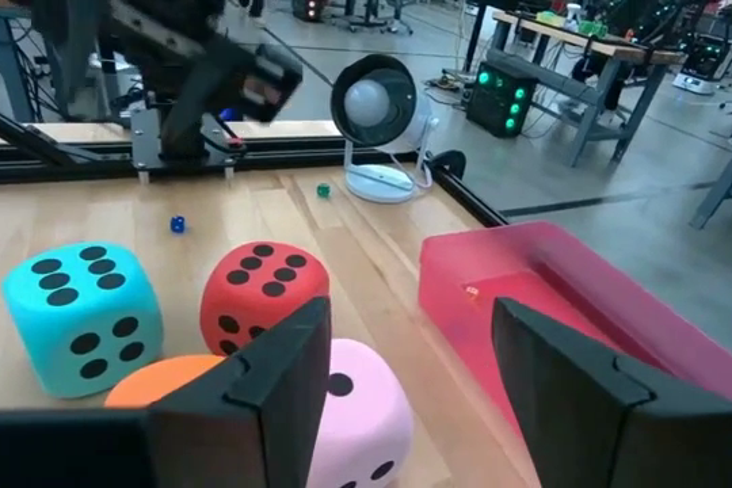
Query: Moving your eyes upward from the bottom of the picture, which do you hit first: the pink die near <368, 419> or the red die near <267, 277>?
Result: the pink die
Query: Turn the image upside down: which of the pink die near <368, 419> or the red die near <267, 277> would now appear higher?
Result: the pink die
